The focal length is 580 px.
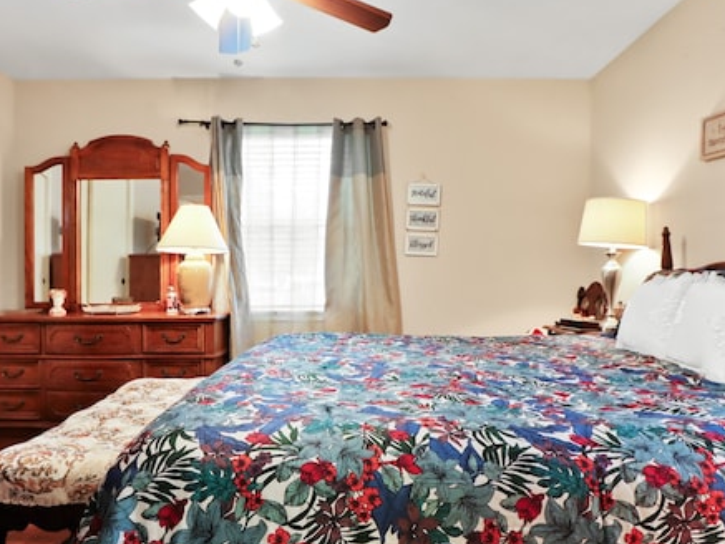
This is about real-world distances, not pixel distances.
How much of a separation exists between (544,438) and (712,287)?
3.45 feet

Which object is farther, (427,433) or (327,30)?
(327,30)

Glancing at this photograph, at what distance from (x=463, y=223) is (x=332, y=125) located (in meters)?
1.15

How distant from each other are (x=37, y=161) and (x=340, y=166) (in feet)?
7.07

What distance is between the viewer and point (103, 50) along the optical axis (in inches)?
142

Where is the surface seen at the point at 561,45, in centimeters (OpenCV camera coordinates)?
(119, -136, 349)

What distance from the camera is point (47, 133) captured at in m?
4.14

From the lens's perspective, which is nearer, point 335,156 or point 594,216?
point 594,216

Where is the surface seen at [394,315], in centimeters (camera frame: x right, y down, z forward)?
(22, 31, 401)

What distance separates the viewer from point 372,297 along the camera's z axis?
4009mm

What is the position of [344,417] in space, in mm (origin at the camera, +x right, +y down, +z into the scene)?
(-36, 291, 1159)

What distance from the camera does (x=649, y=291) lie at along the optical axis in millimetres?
2178

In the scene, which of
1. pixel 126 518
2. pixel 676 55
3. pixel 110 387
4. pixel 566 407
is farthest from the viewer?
pixel 110 387

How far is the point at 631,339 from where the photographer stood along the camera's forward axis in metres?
2.12

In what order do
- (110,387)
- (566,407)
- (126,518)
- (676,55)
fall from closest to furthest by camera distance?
(126,518), (566,407), (676,55), (110,387)

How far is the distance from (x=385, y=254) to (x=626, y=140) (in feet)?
5.49

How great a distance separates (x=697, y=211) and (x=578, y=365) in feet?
4.86

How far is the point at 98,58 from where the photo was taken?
12.3ft

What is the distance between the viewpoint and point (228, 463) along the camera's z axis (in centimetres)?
103

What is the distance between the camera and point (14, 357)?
3.65 meters

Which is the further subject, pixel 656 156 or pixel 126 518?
pixel 656 156

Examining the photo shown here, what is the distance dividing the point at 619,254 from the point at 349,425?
299cm

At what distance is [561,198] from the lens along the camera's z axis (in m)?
4.11
